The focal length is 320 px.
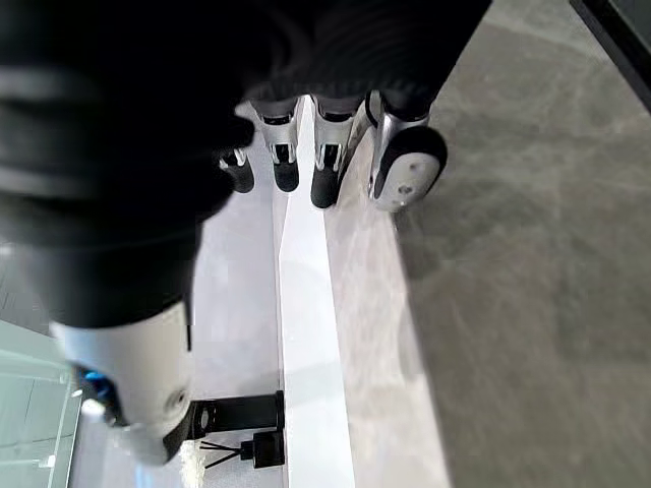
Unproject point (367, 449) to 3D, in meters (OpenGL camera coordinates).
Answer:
(0.024, -0.076, -0.130)

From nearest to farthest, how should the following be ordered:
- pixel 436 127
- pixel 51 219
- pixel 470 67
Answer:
pixel 51 219, pixel 436 127, pixel 470 67

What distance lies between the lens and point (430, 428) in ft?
0.283

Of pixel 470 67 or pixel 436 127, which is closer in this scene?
pixel 436 127

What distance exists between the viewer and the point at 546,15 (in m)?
0.187

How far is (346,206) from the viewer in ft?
0.497

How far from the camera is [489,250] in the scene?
0.351 feet

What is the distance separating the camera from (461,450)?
0.268 ft

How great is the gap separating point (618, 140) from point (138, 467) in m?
0.610

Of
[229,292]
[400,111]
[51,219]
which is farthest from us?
[229,292]

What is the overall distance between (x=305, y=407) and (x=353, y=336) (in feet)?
1.005

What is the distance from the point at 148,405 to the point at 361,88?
3.29 inches

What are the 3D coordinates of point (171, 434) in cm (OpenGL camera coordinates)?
(-3.4, -4.3, -7.9)

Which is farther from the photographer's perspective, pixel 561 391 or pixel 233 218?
pixel 233 218

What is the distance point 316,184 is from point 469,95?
7.7 cm

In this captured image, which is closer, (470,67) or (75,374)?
(75,374)

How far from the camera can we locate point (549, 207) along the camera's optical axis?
121mm

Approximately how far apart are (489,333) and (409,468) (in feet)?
0.156

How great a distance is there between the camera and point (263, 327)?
55.4 cm

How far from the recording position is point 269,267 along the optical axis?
1.965ft

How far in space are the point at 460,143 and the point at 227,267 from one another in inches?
20.06

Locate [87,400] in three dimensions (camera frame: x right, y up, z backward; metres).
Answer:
(-0.044, -0.028, -0.063)

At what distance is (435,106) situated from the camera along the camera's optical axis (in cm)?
13.1
